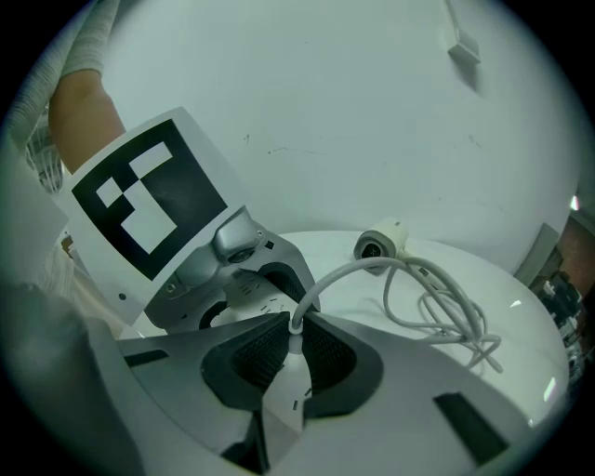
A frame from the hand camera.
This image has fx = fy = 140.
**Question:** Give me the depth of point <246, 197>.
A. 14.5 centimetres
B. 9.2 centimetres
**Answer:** B

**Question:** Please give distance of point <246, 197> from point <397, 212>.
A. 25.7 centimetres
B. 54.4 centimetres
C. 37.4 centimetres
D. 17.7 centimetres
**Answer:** C

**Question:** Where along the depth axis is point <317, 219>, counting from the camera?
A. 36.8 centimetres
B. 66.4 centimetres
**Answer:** A

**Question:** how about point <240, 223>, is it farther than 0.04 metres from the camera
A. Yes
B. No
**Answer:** A

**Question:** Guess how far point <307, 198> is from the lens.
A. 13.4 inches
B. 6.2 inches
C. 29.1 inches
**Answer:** A

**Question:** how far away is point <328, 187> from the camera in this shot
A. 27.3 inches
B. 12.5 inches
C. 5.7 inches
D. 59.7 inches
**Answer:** B

